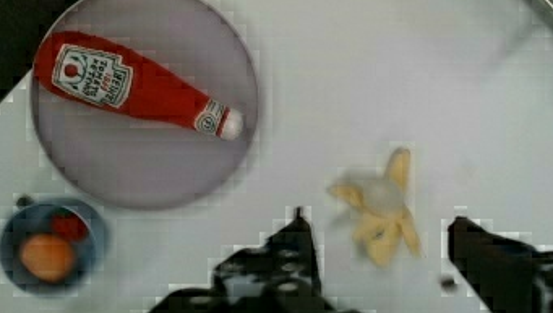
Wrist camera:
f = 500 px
camera depth of the peeled banana at (380, 216): 573 millimeters
measured distance the peeled banana at (380, 216) to the spot at (219, 127): 209 millimeters
the spot at (174, 64) to the spot at (198, 158) straight line: 111 millimeters
depth at the spot at (219, 127): 549 millimeters
the spot at (454, 312) depth: 571 millimeters
camera depth of the spot at (198, 158): 572 millimeters
